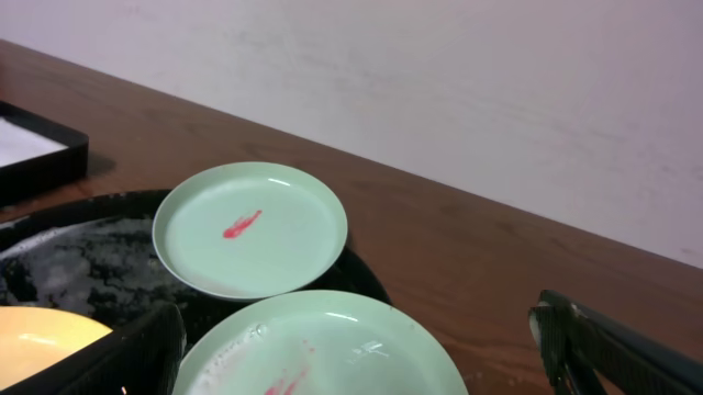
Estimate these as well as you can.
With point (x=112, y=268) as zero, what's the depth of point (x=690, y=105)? 170 mm.
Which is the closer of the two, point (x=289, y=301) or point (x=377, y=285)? Point (x=289, y=301).
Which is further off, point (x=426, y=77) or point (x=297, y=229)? Point (x=426, y=77).
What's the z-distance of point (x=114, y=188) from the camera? 407 mm.
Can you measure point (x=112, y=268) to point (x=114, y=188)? 140 mm.
